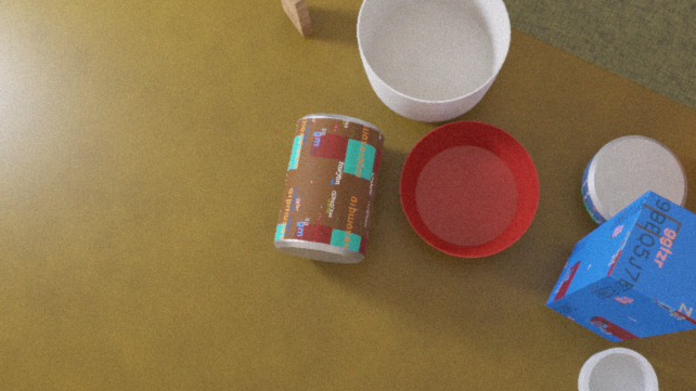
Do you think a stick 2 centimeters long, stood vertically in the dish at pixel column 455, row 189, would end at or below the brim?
yep
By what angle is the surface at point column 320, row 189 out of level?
6°
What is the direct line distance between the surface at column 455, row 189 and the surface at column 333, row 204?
13 centimeters
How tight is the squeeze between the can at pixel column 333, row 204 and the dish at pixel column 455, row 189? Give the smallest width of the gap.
2 centimeters
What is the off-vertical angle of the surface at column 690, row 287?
90°
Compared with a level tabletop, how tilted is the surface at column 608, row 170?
0°
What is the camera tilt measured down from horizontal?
78°
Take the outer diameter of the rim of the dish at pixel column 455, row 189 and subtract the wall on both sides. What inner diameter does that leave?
11 centimeters
